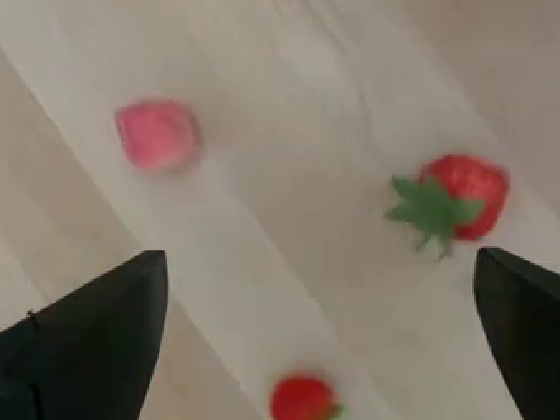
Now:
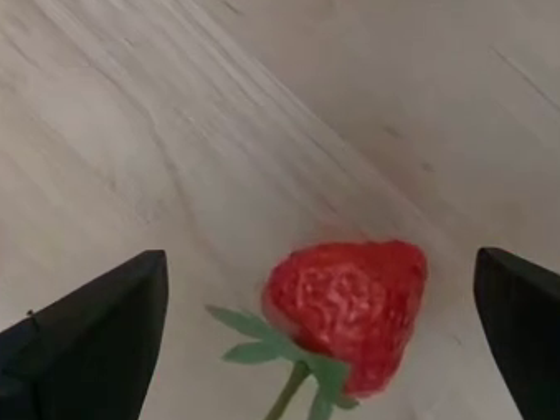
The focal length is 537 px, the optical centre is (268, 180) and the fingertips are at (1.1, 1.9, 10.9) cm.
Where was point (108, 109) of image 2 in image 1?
[330, 59]
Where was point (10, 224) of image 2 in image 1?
[252, 117]
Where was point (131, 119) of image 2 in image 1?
[343, 67]
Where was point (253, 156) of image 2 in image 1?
[414, 101]
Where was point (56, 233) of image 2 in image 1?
[280, 128]
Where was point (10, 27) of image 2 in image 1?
out of view
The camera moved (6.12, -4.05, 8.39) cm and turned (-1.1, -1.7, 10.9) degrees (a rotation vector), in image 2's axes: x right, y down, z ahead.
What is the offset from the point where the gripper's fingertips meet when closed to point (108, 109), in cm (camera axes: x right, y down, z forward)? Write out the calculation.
In image 1: (330, 59)
Lens distortion: small
Without the rotation = (330, 59) rotated by (1.1, 1.7, -10.9) degrees = (321, 37)
Parallax in x = 321 - 108 = 213 px
Pixels from centre = 321 - 268 = 53 px
Depth = (focal length * move right - pixels from centre * move ahead) / parallax = (537 * 6.12 - 53 * 8.39) / 213 = (3286.44 - 444.67) / 213 = 2841.77 / 213 = 13.3 cm
Right of the camera = (x - centre x) * depth / focal length = (108 - 268) * 13.3 / 537 = -4.0 cm
Down from the camera = (y - centre y) * depth / focal length = (109 - 180) * 13.3 / 537 = -1.8 cm
From the fingertips = (right, down, depth) - fingertips = (-4.0, -1.8, 13.3) - (1.1, 1.9, 10.9) = (-5.1, -3.7, 2.4) cm
Would closing now pinch that exact spot? no
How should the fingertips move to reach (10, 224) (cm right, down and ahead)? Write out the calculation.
In image 1: (252, 117)
Lens distortion: small
Without the rotation = (252, 117) rotated by (1.1, 1.7, -10.9) degrees = (255, 109)
Parallax in x = 255 - 10 = 245 px
Pixels from centre = 255 - 268 = -13 px
Depth = (focal length * move right - pixels from centre * move ahead) / parallax = (537 * 6.12 - (-13) * 8.39) / 245 = (3286.44 - (-109.07)) / 245 = 3395.51 / 245 = 13.9 cm
Right of the camera = (x - centre x) * depth / focal length = (10 - 268) * 13.9 / 537 = -6.7 cm
Down from the camera = (y - centre y) * depth / focal length = (224 - 180) * 13.9 / 537 = 1.1 cm
From the fingertips = (right, down, depth) - fingertips = (-6.7, 1.1, 13.9) - (1.1, 1.9, 10.9) = (-7.8, -0.8, 3.0) cm
Would closing now pinch that exact spot? no
